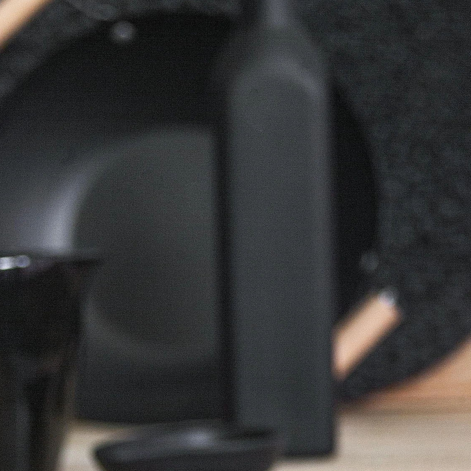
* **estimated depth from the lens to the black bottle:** 956 mm
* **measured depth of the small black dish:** 843 mm
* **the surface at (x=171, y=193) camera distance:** 1138 mm
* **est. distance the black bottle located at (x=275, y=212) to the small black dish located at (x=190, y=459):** 174 mm
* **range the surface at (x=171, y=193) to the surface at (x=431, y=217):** 160 mm
